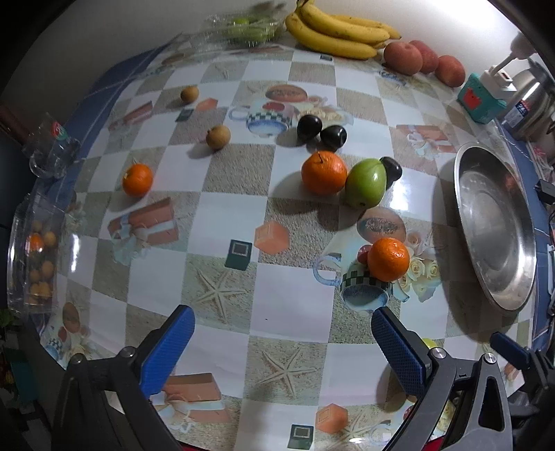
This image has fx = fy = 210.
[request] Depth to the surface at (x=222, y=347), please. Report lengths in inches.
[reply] 6.5 in.
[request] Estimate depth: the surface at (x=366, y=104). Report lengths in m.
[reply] 0.222 m.
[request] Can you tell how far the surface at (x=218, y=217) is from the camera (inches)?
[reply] 7.5 in.
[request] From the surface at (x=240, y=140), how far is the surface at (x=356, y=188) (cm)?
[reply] 13.3 cm.
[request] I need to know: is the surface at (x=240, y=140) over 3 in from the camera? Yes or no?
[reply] Yes.
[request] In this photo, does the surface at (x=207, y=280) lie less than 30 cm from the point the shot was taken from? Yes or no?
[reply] Yes.
